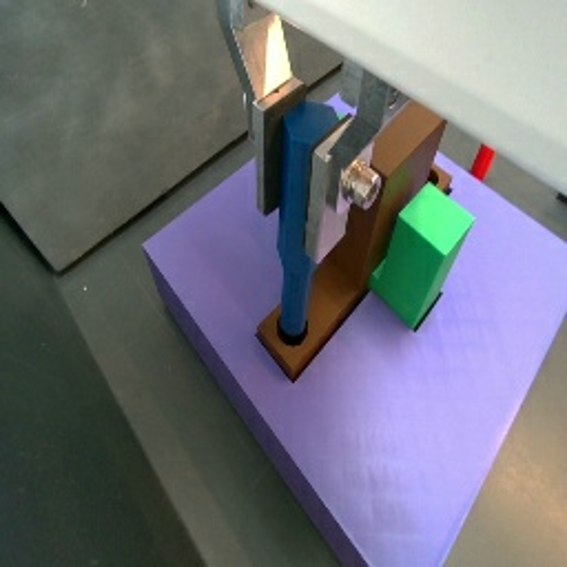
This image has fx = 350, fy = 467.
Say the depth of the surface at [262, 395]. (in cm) Around 20.0 cm.
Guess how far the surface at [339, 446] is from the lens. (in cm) The depth is 18.7 cm.
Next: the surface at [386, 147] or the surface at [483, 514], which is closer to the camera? The surface at [386, 147] is nearer.
